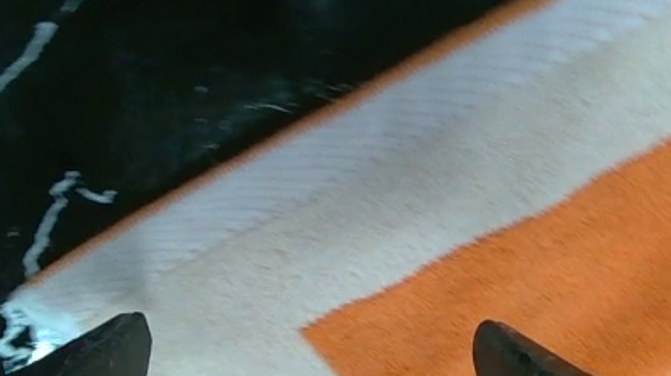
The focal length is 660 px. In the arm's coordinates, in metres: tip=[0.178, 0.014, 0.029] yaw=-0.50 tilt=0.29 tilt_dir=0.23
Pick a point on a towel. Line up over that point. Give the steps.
Towel: pixel (612, 171)
Going straight down, the gripper lands at: (294, 275)
Gap right in the picture ≈ 0.080 m
Gap up in the picture ≈ 0.022 m
Picture right, in the arm's axes = (cos(yaw), sin(yaw)) = (cos(-0.50), sin(-0.50)) = (0.878, -0.479)
Picture up, in the arm's axes = (-sin(yaw), cos(yaw)) = (0.479, 0.878)
Move = gap right × picture right + gap up × picture up = 0.080 × (0.878, -0.479) + 0.022 × (0.479, 0.878) = (0.081, -0.019) m
Target = tip + move = (0.178, 0.014) + (0.081, -0.019) = (0.259, -0.005) m
Length of the move = √(0.081² + (-0.019)²) = 0.083 m
Lined up before the move (within 0.02 m)? 0.083 ≥ 0.02, so no
